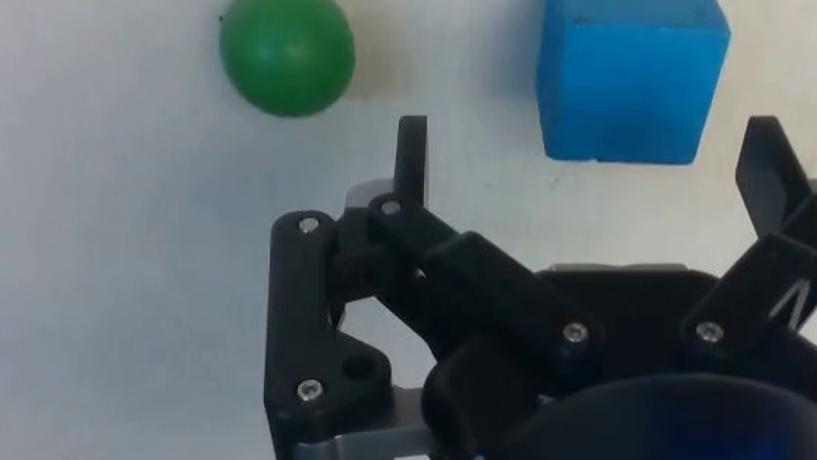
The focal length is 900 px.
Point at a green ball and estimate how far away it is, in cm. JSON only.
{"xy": [285, 46], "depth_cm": 28.0}
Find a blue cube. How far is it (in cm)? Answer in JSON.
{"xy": [630, 58], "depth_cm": 27.0}
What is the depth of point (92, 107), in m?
0.338
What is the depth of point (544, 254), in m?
0.387
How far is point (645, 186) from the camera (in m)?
0.365
